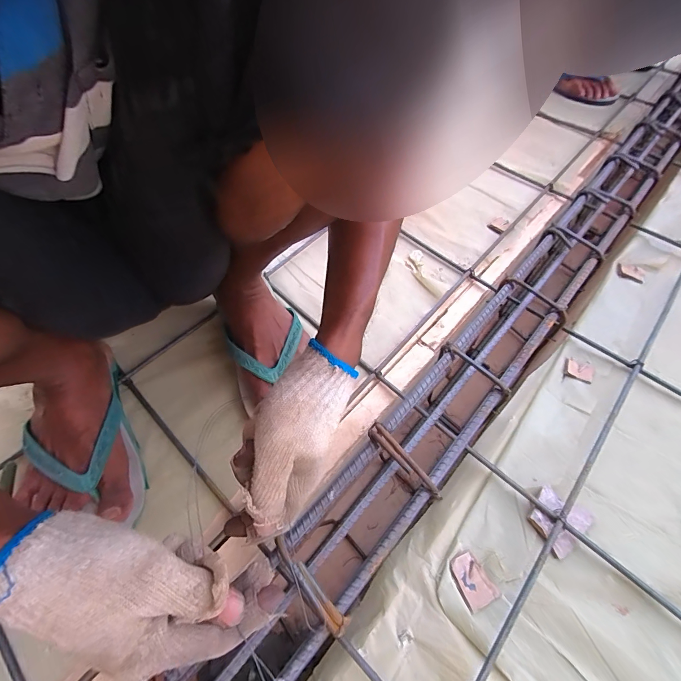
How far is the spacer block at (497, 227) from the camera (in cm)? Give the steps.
Edge pixels: (492, 231), (505, 218)
Real size ≈ 3.3 cm
Apparent size = √((505 - 492)² + (231 - 218)²) = 18 px
Focal length ≈ 360 px
Depth = focal length × real size / apparent size = 360 × 3.3 / 18 = 66.0 cm
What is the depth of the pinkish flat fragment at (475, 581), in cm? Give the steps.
Edge pixels: (453, 557), (488, 605)
Real size ≈ 6.2 cm
Apparent size = √((488 - 453)² + (605 - 557)²) = 59 px
Depth = focal length × real size / apparent size = 360 × 6.2 / 59 = 37.8 cm
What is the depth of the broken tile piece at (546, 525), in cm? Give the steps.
Edge pixels: (537, 493), (590, 526)
Real size ≈ 7.0 cm
Apparent size = √((590 - 537)² + (526 - 493)²) = 62 px
Depth = focal length × real size / apparent size = 360 × 7.0 / 62 = 40.6 cm
